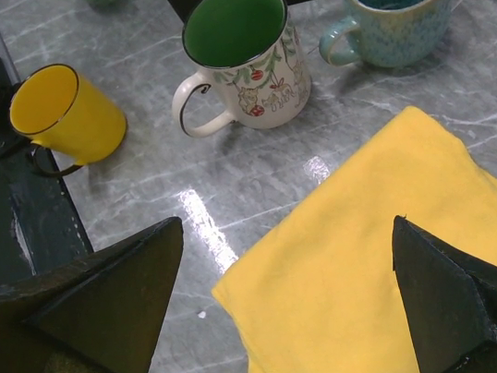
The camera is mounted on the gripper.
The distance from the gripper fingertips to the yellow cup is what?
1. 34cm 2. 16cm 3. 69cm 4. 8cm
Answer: 1.
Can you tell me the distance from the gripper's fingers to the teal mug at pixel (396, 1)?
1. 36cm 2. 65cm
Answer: 1.
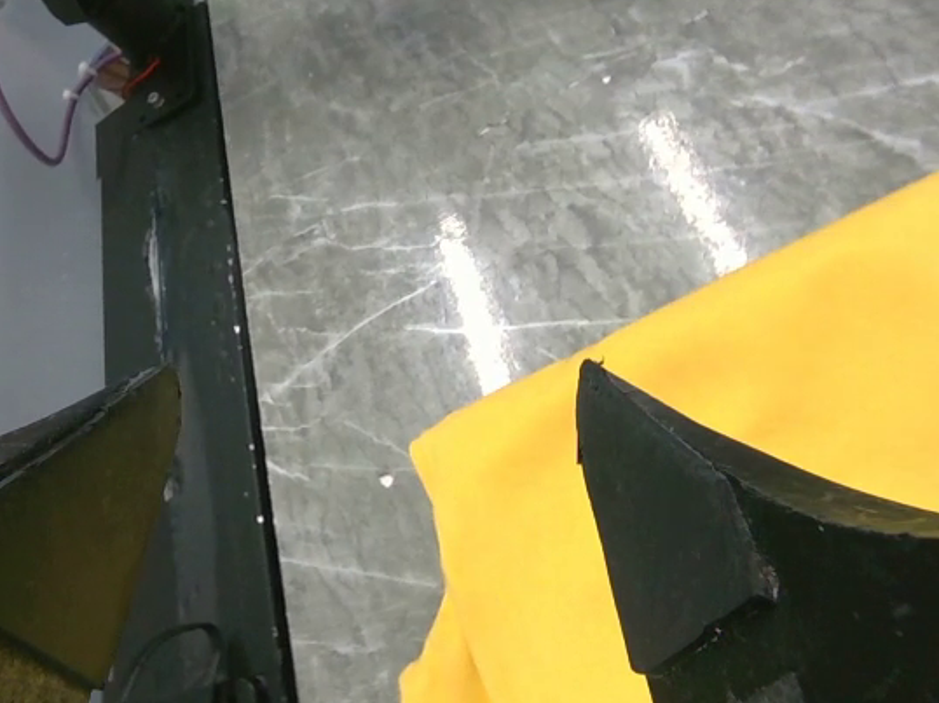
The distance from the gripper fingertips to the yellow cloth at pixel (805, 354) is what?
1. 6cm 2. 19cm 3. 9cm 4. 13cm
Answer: 2.
